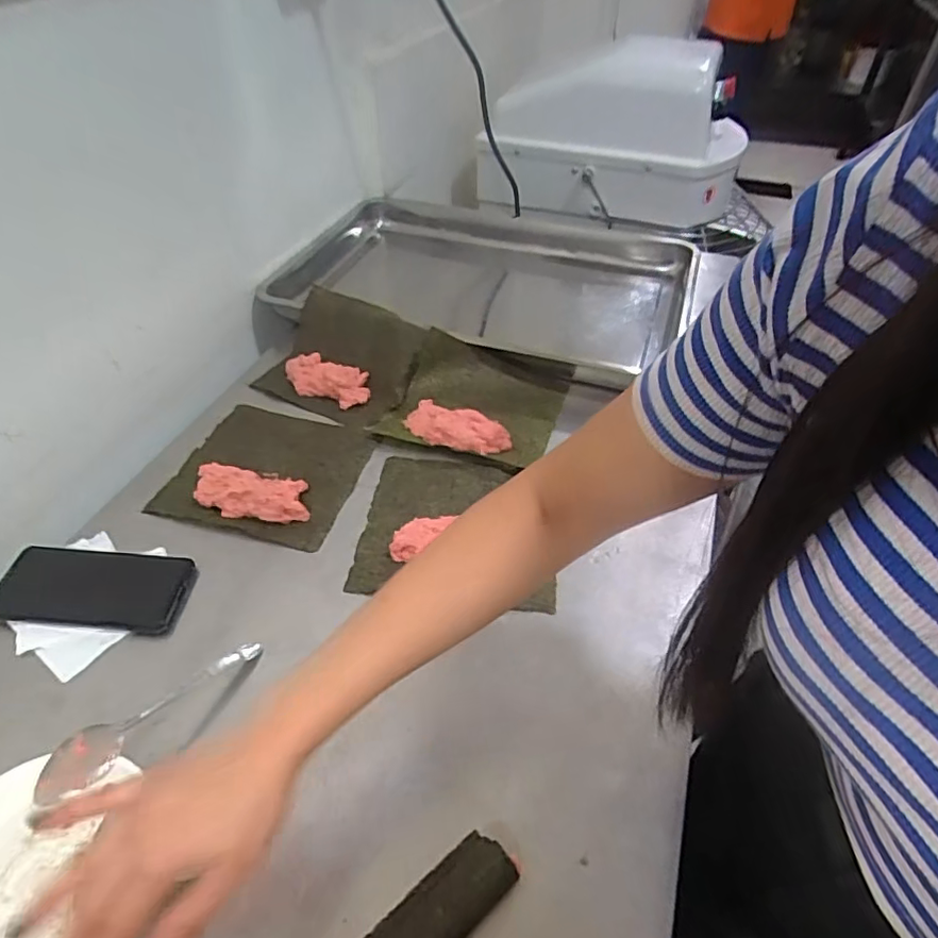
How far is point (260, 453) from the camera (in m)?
0.65
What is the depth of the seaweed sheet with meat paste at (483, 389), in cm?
72.8
